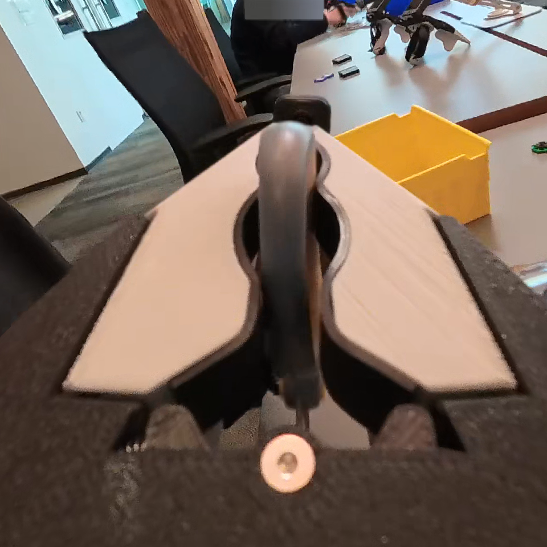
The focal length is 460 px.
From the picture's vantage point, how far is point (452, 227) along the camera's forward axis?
3.59 inches

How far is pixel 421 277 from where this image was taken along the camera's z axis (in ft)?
0.27

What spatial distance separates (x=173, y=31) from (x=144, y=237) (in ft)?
6.42

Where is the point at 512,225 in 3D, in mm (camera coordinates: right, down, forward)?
(291, -60, 540)

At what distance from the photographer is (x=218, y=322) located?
0.08 metres

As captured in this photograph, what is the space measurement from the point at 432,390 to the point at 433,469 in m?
0.01

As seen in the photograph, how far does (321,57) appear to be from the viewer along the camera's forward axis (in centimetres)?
156.2

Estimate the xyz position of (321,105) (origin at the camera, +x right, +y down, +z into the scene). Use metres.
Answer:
(0.038, -0.130, 0.333)

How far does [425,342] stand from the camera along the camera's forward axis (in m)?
0.07

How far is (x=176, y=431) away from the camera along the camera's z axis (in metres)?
0.07

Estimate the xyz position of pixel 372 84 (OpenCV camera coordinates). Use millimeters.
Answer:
(258, -491, 1100)

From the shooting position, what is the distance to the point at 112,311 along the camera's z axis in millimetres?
80

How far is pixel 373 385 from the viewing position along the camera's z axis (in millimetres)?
74

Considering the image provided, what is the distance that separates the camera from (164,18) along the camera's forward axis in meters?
1.71
